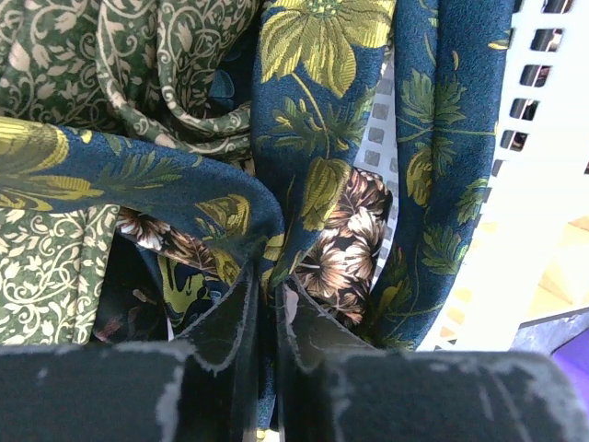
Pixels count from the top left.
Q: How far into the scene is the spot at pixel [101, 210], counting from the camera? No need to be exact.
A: The camera is 13 cm from the spot at pixel [101, 210].
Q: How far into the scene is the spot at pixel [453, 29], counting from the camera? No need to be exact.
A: The camera is 13 cm from the spot at pixel [453, 29].
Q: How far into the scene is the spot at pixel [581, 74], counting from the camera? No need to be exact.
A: The camera is 12 cm from the spot at pixel [581, 74].
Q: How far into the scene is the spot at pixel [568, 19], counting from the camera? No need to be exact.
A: The camera is 12 cm from the spot at pixel [568, 19].
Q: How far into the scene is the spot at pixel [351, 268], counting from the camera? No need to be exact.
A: The camera is 15 cm from the spot at pixel [351, 268].
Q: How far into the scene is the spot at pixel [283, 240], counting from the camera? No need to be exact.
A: The camera is 12 cm from the spot at pixel [283, 240].
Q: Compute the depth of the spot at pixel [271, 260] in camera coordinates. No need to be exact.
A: Depth: 13 cm.
